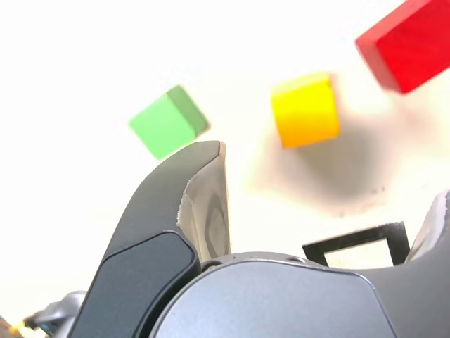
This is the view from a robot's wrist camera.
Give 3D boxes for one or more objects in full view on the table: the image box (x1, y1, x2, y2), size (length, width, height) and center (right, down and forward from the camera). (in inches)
green cube: [129, 86, 207, 159], [1.6, 1.5, 1.6], [-1.7, -1.5, 8.7] in

